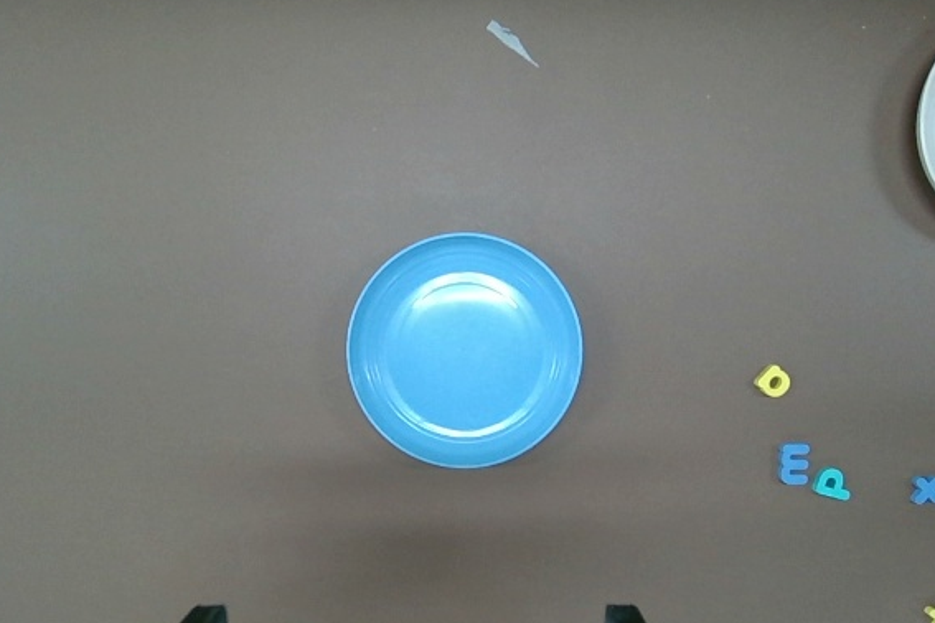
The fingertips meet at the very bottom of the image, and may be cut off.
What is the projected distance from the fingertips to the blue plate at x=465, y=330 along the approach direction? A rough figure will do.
16 inches
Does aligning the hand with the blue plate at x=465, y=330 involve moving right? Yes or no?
Yes
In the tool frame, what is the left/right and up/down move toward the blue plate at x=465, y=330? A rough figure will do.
Right by 1 inch, up by 3 inches
